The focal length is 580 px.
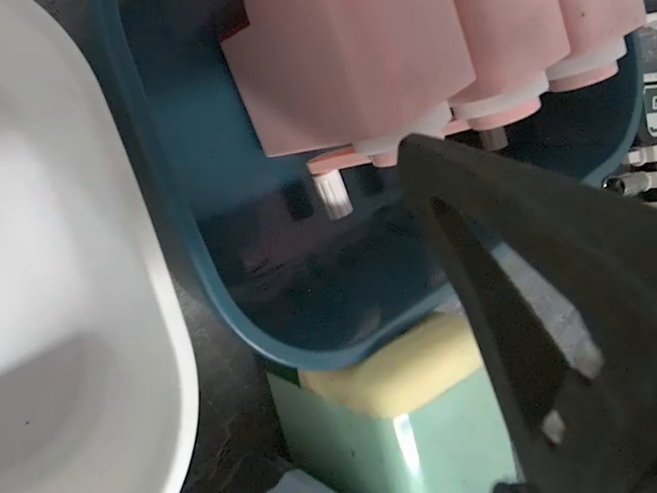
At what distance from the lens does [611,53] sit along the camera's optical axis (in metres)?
0.268

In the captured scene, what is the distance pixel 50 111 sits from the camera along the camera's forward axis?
0.160 m

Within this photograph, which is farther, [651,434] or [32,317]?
[32,317]

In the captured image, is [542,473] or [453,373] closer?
[542,473]

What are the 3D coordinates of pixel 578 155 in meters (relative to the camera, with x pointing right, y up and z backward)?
(0.109, 0.040, -0.295)

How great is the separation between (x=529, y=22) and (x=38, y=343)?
0.689ft

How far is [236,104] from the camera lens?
242 mm

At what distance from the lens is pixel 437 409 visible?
20.3 centimetres

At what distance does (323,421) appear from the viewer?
0.723 feet

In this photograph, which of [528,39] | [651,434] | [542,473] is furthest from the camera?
[528,39]

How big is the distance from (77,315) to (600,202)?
0.544ft

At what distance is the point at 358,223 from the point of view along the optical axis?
28.0 cm

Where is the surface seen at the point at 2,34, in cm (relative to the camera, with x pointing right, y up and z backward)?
(-9.0, 5.5, -14.1)

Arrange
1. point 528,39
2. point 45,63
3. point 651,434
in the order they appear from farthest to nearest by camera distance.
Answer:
point 528,39, point 45,63, point 651,434

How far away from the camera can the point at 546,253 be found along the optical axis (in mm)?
108

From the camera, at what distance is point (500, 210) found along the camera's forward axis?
0.118 meters

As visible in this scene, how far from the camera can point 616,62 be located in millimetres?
300

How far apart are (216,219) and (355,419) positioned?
8.9 cm

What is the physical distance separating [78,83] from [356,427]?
5.36 inches

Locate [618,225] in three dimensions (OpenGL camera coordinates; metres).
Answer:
(0.044, 0.004, -0.104)

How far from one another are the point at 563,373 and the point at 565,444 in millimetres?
23

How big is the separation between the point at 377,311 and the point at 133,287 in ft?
0.297

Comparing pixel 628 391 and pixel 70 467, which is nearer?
pixel 628 391
